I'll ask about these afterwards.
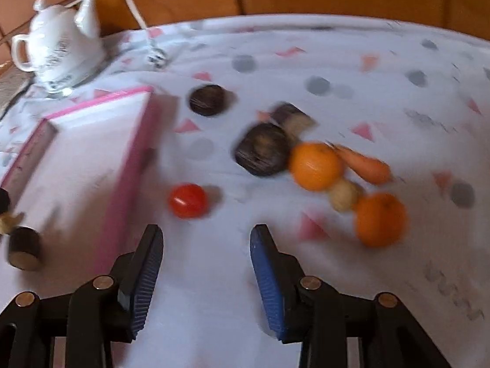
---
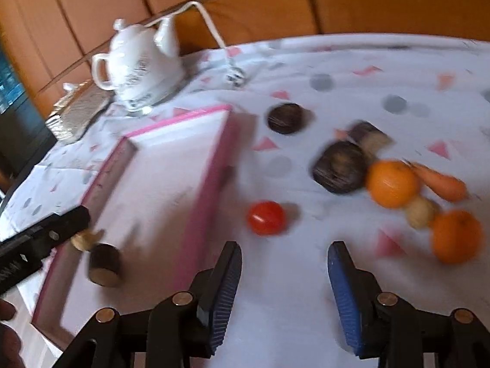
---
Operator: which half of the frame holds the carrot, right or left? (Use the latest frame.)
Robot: Right.
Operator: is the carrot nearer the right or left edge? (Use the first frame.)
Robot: Right.
